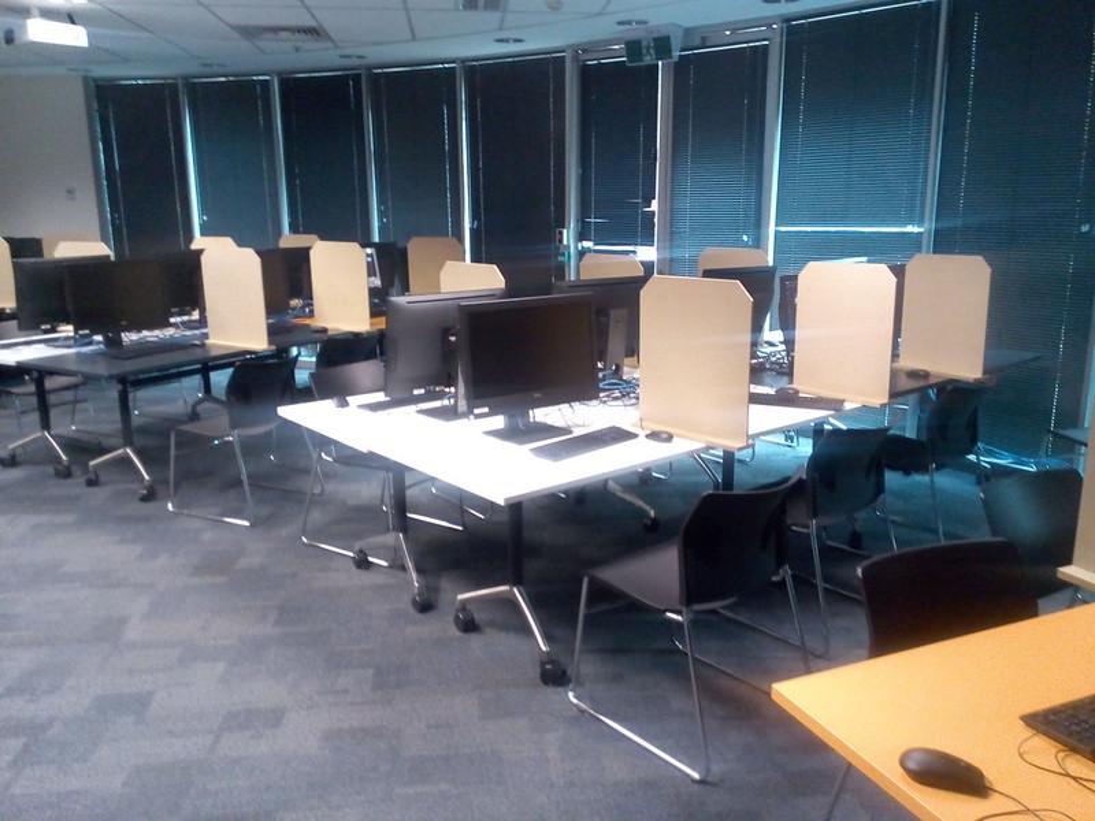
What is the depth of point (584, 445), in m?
2.875
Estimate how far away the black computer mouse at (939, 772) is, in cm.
115.8
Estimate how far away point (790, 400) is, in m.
3.452
